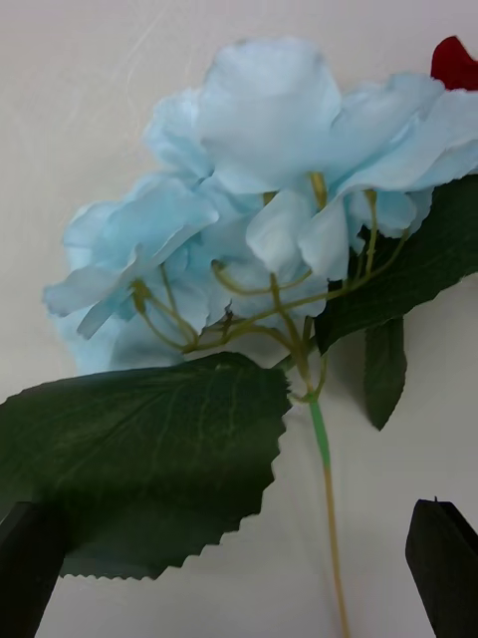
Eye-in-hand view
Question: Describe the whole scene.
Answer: A cluster of light blue blooms on a thin, branching stem lies on a plain off-white surface, with dark green serrated leaves around it. Part of something red shows at the upper right edge. Two black gripper fingers reach in from the lower left and lower right.

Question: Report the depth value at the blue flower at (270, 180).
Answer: The blue flower at (270, 180) lies at roughly 4.3 inches from the camera.

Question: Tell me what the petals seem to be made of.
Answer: They look like thin fabric.

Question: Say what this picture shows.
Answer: A pale blue artificial-looking flower with dark green leaves lies on a whitish surface, with black gripper tips at the bottom corners.

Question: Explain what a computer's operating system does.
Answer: It manages the computer's hardware and lets other programs run on it.

